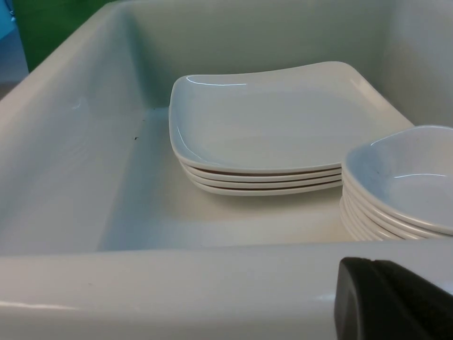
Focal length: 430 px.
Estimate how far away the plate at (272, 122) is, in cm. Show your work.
Real size ≈ 23.7 cm
Edges: (170, 131), (394, 109)
Size in the image = √((394 − 170)² + (131 − 109)²) = 225 px
Depth = focal length × real size ÷ size in the image = 430 × 23.7 ÷ 225 = 45.3 cm
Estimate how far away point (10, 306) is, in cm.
12.3
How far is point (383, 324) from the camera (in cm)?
8.4
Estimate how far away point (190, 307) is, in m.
0.119
